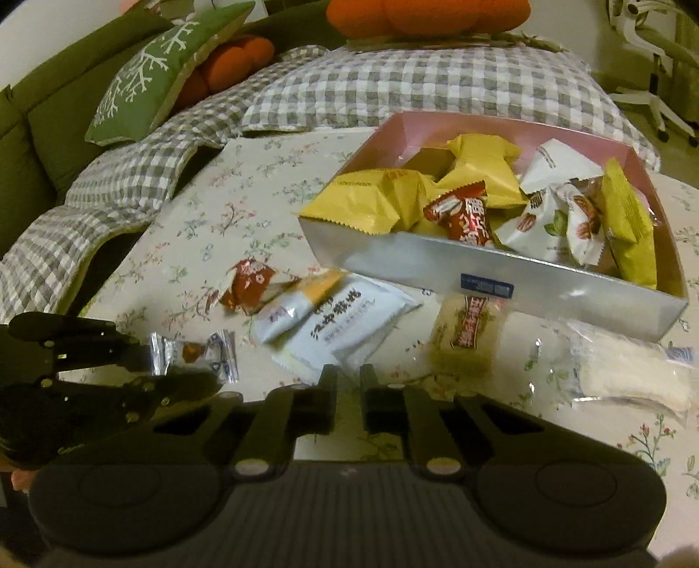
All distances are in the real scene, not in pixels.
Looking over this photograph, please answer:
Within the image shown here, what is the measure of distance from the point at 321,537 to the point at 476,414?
0.05 meters

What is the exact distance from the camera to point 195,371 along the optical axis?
18.3 centimetres

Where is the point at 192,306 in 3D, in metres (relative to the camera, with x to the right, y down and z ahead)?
(-0.128, 0.008, 0.248)

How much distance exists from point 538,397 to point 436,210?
12.7 centimetres

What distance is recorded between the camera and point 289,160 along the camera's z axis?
0.36 m

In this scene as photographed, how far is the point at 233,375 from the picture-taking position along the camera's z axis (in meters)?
0.20

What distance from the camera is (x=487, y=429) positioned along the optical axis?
0.216ft

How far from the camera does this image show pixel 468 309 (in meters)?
0.17

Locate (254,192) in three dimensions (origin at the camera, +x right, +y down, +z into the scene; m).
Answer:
(-0.102, -0.116, 0.336)

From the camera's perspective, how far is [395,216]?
0.17 metres

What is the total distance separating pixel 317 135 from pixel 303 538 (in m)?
0.43

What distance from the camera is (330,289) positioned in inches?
7.99

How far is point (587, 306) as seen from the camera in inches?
5.61

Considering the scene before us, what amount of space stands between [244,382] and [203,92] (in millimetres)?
619

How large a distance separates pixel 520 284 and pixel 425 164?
0.16 meters

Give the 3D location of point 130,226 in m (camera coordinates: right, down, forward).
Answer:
(-0.258, -0.085, 0.320)

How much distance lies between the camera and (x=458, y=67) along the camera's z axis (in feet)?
1.03

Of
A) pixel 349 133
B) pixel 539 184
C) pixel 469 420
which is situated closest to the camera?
pixel 469 420

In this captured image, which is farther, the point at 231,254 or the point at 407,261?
the point at 231,254

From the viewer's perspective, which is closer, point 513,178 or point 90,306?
point 513,178

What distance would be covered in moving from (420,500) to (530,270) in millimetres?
138

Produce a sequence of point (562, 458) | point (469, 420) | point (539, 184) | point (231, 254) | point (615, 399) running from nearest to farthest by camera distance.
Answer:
1. point (562, 458)
2. point (469, 420)
3. point (615, 399)
4. point (539, 184)
5. point (231, 254)

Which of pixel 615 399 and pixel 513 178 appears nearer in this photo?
pixel 615 399
